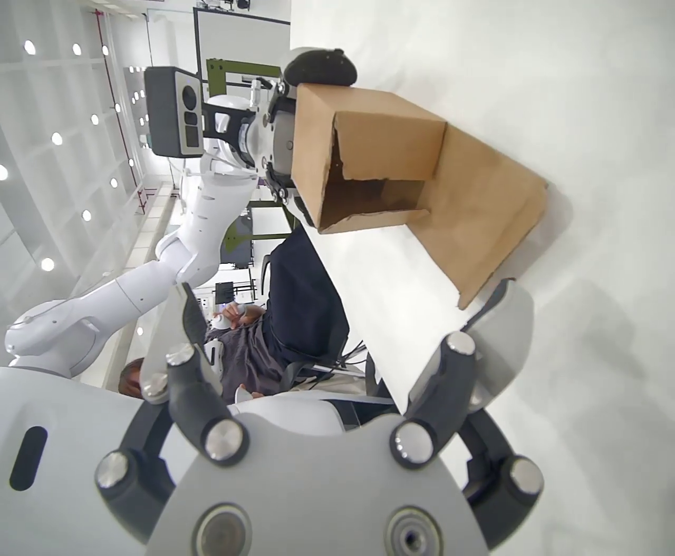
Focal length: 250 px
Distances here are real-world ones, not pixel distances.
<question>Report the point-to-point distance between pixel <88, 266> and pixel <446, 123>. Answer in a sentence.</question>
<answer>A string stretched from pixel <88, 266> to pixel <446, 123> would measure 275.5 inches.</answer>
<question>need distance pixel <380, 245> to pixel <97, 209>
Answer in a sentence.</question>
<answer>The segment joining pixel <380, 245> and pixel <97, 209> has a length of 287.3 inches.</answer>
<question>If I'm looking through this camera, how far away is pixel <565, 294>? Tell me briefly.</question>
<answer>Measured from the camera, pixel <565, 294> is 4.0 inches away.</answer>
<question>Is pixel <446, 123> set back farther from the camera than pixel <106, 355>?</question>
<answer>no</answer>
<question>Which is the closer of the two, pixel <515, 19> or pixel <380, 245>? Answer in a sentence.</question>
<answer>Between pixel <515, 19> and pixel <380, 245>, the one closer to the camera is pixel <515, 19>.</answer>
